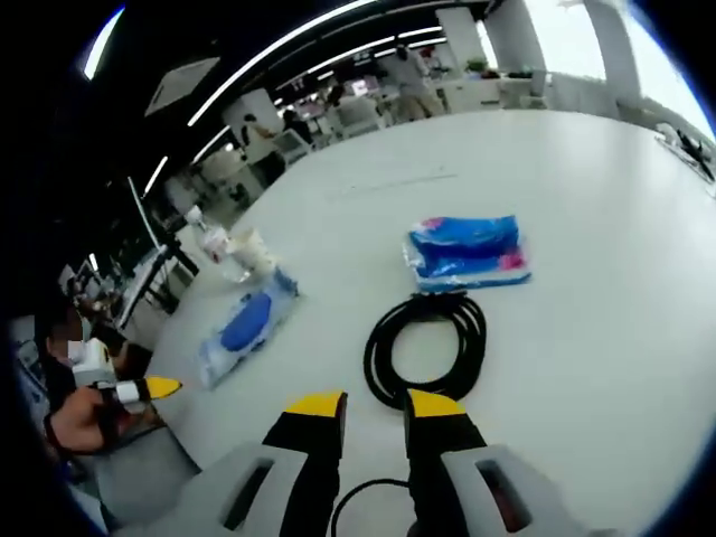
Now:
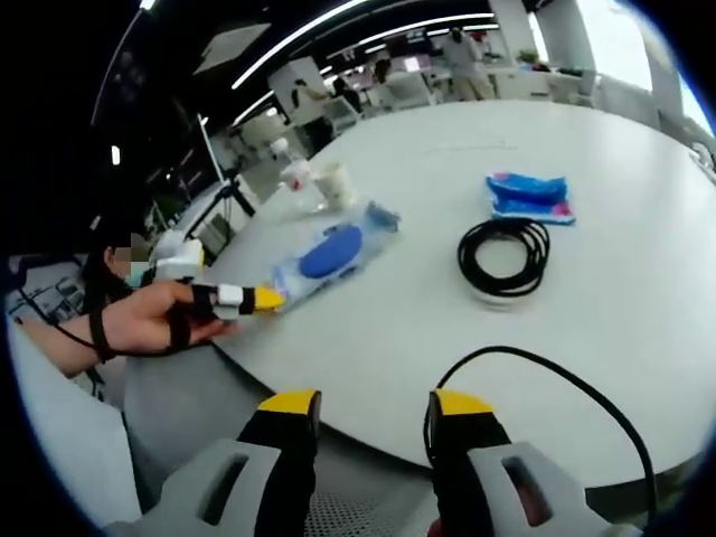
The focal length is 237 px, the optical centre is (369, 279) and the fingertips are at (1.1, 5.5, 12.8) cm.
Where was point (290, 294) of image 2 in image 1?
[214, 370]
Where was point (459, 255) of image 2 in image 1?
[367, 357]
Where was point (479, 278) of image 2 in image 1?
[395, 385]
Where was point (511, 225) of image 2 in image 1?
[440, 304]
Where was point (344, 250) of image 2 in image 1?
[254, 322]
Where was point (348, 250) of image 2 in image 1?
[257, 322]
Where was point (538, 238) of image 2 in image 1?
[473, 322]
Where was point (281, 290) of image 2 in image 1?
[207, 366]
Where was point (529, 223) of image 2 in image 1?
[463, 300]
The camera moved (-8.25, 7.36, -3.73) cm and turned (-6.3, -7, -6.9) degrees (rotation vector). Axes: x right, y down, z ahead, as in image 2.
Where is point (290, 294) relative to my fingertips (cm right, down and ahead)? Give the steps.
Same point in image 1: (214, 370)
Lens distortion: too large to triangulate
Estimated depth ≈ 32.5 cm
Right of the camera ≈ -11.2 cm
Down from the camera ≈ 2.2 cm
Offset = (right, down, depth) - fingertips = (-11.2, 2.2, 32.5) - (1.1, 5.5, 12.8) = (-12.3, -3.3, 19.7) cm
Between the fingers? no
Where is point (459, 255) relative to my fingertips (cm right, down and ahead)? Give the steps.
Same point in image 1: (367, 357)
Lens distortion: small
With the camera's turn undone = (367, 357) rotated by (6.3, 7, 6.9) degrees = (388, 330)
Shift in y = 330 - 255 = 75 px
Pixels from centre = 330 - 279 = 51 px
Depth = (focal length * move down - pixels from centre * move ahead) / shift = (237 * 7.36 - 51 * (-3.73)) / 75 = (1744.32 - (-190.23)) / 75 = 1934.55 / 75 = 25.8 cm
Right of the camera ≈ 10.3 cm
Down from the camera ≈ -2.7 cm
Offset = (right, down, depth) - fingertips = (10.3, -2.7, 25.8) - (1.1, 5.5, 12.8) = (9.2, -8.2, 13.0) cm
Between the fingers? no
